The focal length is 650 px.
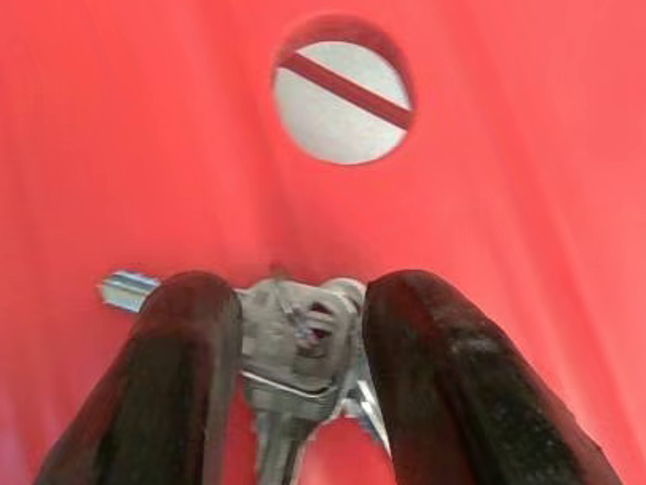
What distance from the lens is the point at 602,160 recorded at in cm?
12.5

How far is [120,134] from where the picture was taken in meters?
0.120

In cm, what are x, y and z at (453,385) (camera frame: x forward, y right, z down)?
(6.8, 1.3, 1.5)

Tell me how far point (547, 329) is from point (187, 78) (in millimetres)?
81

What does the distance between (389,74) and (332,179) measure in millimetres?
26

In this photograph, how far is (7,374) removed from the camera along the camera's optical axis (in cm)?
10.9

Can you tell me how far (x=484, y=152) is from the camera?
124 mm

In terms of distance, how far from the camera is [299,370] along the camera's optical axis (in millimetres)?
106

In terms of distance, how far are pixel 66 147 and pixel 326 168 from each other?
0.049 meters

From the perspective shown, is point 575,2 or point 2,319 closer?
point 2,319

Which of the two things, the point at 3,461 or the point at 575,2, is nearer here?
the point at 3,461

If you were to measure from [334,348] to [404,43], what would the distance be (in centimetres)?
6.1

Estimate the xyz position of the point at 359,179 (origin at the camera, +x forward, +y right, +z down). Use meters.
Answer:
(0.121, 0.007, -0.012)

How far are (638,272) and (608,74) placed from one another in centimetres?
3.9

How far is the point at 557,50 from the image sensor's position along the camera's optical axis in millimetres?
129

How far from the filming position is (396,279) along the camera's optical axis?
10.5 centimetres

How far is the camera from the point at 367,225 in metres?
0.119

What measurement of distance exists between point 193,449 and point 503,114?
0.092 meters

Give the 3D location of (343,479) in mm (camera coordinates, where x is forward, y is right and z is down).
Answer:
(107, 3, 39)

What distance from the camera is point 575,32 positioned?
0.428ft

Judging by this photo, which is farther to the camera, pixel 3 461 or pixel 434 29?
pixel 434 29
